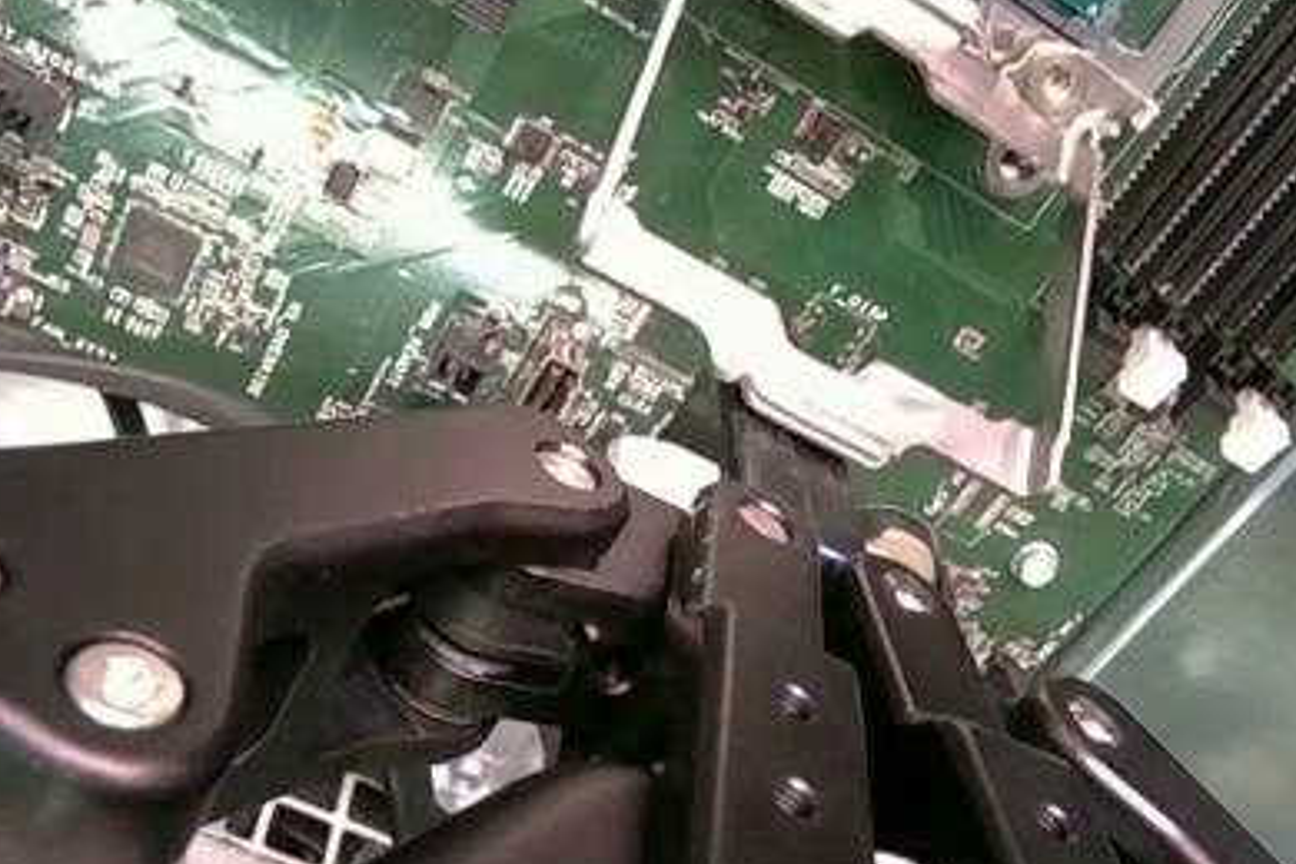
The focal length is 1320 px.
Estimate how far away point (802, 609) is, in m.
0.116
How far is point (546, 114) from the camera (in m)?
0.181
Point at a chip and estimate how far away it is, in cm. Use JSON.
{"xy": [157, 254], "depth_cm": 19.0}
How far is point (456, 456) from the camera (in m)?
0.111
